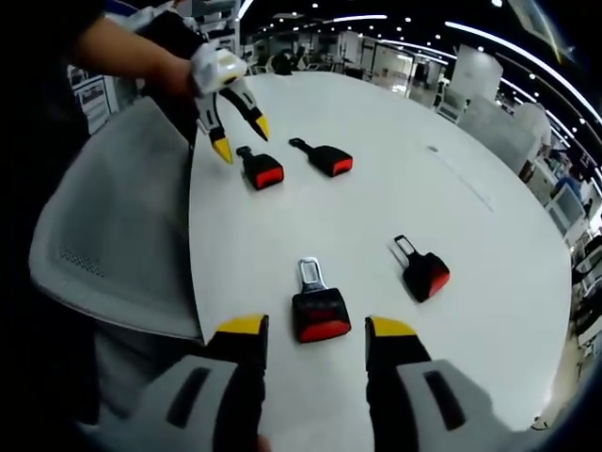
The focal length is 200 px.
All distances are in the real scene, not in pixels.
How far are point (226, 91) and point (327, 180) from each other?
232 millimetres

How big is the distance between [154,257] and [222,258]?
0.288ft

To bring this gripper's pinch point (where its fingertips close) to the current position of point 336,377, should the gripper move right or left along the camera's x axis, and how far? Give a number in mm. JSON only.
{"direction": "right", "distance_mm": 22}

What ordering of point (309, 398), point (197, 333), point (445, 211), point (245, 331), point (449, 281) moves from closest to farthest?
point (245, 331), point (309, 398), point (197, 333), point (449, 281), point (445, 211)

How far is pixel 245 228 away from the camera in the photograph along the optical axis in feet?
0.815

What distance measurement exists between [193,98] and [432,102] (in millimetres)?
5570

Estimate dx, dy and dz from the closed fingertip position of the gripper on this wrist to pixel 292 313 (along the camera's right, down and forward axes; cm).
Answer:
(-1.9, 2.0, 5.9)

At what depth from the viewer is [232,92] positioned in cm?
25.1

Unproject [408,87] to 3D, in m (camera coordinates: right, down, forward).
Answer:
(2.711, -3.836, 3.785)

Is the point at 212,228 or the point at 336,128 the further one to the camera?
the point at 336,128

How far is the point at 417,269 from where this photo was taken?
196mm

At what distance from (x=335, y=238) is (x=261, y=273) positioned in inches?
3.88

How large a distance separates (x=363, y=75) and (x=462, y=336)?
6.120 metres

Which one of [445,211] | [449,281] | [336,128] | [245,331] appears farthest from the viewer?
[336,128]

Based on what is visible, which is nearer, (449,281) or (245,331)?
(245,331)

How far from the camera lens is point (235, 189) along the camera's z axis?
0.295m

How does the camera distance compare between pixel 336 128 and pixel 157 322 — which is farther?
pixel 336 128

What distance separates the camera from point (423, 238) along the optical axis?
249mm

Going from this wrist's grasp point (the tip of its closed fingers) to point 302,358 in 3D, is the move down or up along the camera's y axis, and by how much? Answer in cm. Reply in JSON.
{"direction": "down", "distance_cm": 5.7}

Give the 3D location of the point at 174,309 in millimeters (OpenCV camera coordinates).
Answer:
(-142, 84, 165)

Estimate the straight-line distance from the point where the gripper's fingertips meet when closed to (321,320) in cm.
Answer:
4.0

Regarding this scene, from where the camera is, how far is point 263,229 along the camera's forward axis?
9.80 inches

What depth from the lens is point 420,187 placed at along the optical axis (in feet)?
1.063

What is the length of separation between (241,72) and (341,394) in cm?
39.5

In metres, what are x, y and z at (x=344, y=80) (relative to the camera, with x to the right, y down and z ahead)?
(0.270, -1.085, 1.125)

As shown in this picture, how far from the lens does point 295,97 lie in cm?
67.5

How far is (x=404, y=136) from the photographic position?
0.483 meters
